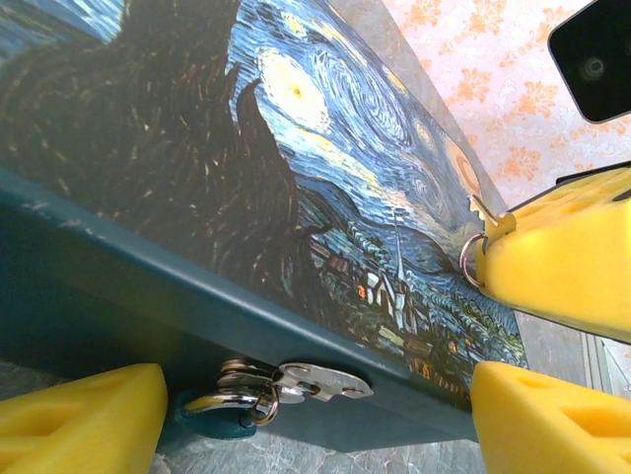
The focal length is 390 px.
If the gripper were to line up with the padlock @ (197,427), would it shift left or right? Tell me briefly.
Answer: Confirmed: left.
Operator question: how far should I jog the arm left/right and up/down to center on the hasp @ (320,381)? Tell me briefly.
Answer: Slide 0.0 inches right and 0.5 inches up.
by how far is the padlock @ (197,427) above or below the gripper axis in the wrist cam image
Tell me briefly.
Answer: That's 0.4 inches down, gripper frame.
